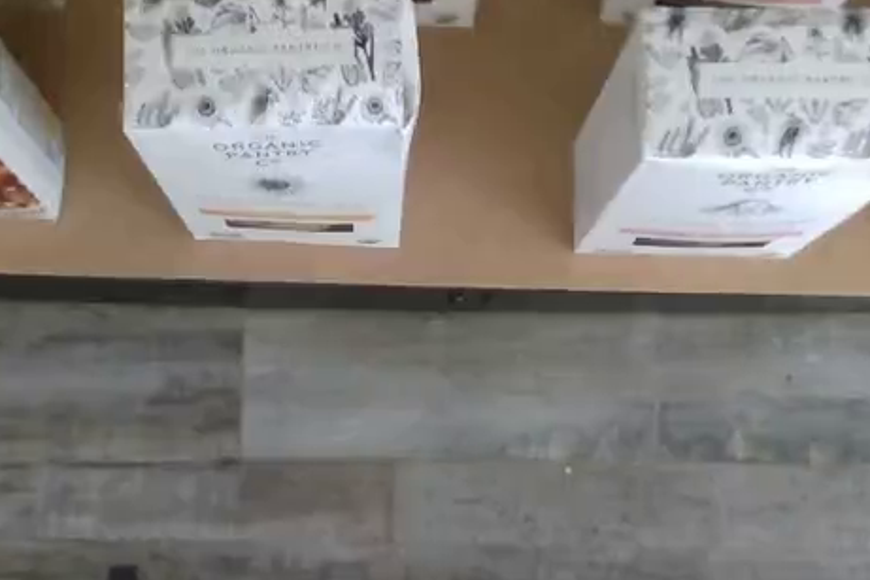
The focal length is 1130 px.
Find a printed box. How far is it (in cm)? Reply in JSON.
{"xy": [274, 101], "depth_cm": 47.6}
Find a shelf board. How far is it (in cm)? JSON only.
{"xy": [512, 85], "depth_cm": 66.4}
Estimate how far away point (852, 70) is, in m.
0.471
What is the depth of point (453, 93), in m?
0.664
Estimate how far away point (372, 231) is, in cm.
62.3
